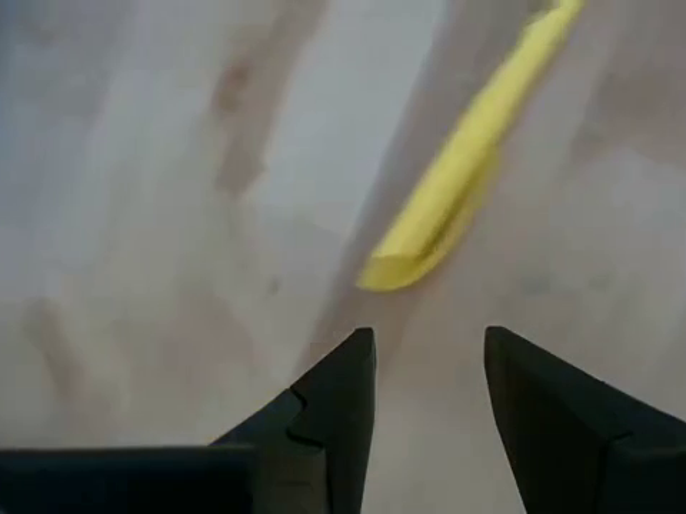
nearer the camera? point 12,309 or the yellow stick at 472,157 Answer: yellow stick at 472,157
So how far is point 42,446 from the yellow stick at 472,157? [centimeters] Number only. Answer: 19
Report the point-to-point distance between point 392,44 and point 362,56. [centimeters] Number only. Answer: 1
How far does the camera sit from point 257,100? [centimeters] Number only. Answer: 15
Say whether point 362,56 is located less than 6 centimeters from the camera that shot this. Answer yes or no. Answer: no
